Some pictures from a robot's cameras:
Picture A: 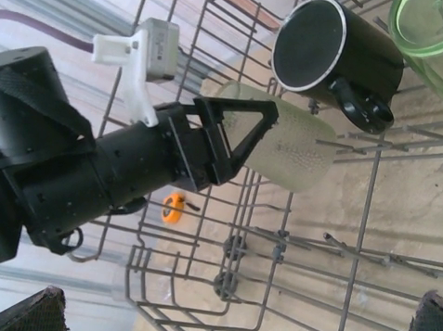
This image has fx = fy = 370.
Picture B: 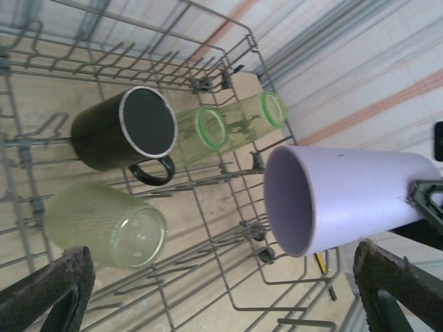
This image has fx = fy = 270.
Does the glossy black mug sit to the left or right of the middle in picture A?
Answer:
right
